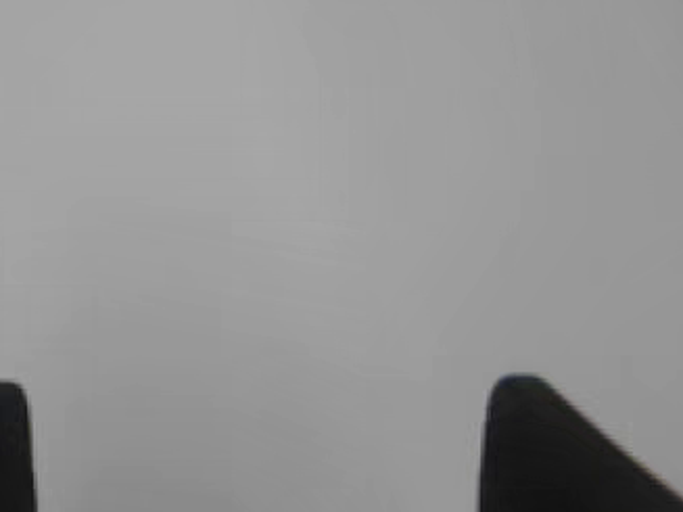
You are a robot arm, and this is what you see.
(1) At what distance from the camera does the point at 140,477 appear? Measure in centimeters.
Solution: Depth: 39.5 cm.
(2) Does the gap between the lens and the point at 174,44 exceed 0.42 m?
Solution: yes
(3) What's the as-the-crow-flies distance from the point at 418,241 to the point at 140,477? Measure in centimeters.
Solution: Best guess: 15.9 cm.
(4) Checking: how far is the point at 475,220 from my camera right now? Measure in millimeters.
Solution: I'd say 471 mm.
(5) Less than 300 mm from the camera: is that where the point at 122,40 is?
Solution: no
